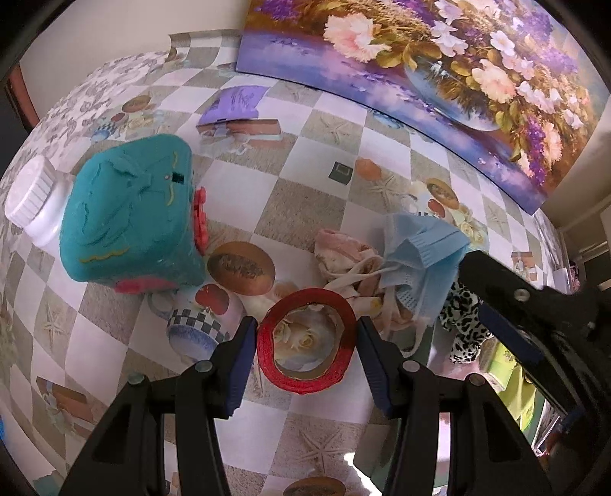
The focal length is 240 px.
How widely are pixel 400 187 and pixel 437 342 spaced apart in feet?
0.528

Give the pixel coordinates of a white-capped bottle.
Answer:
(36, 198)

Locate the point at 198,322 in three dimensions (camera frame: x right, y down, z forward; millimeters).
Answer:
(-77, 44, 154)

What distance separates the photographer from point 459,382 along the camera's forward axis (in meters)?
0.065

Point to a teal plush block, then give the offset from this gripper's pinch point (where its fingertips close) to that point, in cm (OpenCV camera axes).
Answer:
(130, 217), offset (-7.7, -5.5, -4.9)

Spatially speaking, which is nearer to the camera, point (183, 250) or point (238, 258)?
point (183, 250)

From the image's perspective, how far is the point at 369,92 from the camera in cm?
24.9

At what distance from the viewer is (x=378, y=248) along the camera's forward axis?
198mm

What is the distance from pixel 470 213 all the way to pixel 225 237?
286 millimetres

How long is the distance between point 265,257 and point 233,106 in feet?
0.522

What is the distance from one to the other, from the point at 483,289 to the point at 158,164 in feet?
0.529

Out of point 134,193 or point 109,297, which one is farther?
point 109,297

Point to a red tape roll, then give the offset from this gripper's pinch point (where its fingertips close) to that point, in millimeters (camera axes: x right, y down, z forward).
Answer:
(305, 376), offset (1, 26, -17)

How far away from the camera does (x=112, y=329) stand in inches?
5.31

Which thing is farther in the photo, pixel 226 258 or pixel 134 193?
pixel 226 258

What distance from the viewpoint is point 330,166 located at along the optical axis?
0.217 m

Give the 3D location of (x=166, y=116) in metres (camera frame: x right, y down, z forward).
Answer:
(-0.168, -0.178, 0.208)

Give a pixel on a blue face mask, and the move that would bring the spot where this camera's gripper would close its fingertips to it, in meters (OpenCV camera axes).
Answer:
(424, 252), offset (0.073, -0.041, -0.001)

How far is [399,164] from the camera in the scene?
0.784ft

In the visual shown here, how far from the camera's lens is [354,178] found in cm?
21.8

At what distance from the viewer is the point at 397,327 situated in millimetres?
148
